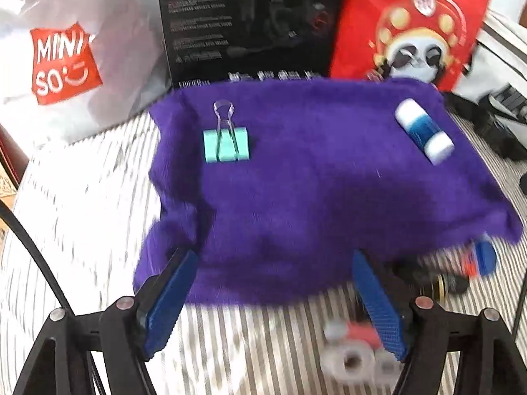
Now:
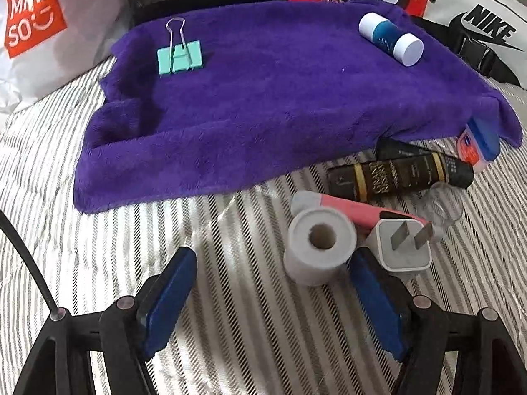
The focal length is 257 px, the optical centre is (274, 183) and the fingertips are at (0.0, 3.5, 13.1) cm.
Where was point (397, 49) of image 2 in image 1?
[429, 148]
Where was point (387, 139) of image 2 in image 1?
[406, 255]
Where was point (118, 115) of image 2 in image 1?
[176, 228]
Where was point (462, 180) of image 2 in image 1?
[460, 290]
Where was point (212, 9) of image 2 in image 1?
[256, 82]
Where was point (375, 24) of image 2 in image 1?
[412, 117]
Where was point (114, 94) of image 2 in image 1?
[171, 203]
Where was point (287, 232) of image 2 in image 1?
[324, 349]
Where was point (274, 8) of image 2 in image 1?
[318, 87]
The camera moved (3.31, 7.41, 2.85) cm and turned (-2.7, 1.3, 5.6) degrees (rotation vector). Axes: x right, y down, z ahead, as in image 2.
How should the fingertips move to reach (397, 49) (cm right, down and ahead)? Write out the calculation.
Same point in image 1: (429, 148)
Lens distortion: too large to triangulate
Depth: about 21.8 cm
Right of the camera: about 12.8 cm
Down from the camera: about -14.0 cm
Offset = (right, down, depth) - fingertips = (12.8, -14.0, 21.8) - (0.0, 3.5, 13.1) = (12.8, -17.5, 8.7) cm
If I closed now, would that point be between the fingertips? no
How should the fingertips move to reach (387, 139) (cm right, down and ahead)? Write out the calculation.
Same point in image 1: (406, 255)
Lens distortion: too large to triangulate
Depth: about 15.7 cm
Right of the camera: about 7.5 cm
Down from the camera: about -3.0 cm
Offset = (right, down, depth) - fingertips = (7.5, -3.0, 15.7) - (0.0, 3.5, 13.1) = (7.5, -6.5, 2.6) cm
If I closed now, would that point be between the fingertips? no
